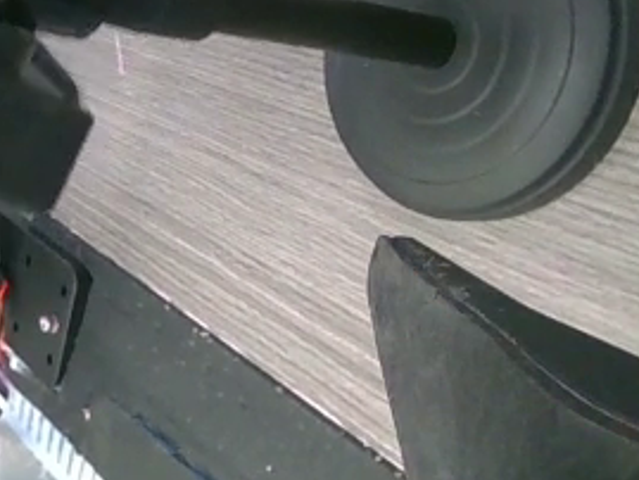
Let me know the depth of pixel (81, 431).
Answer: Around 47.7 centimeters.
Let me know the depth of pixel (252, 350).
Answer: Around 39.1 centimeters.
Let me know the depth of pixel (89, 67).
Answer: Around 47.4 centimeters.
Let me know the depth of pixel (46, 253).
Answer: Around 48.5 centimeters.
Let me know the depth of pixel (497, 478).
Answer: Around 10.4 centimeters.
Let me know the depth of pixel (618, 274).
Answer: Around 28.6 centimeters.
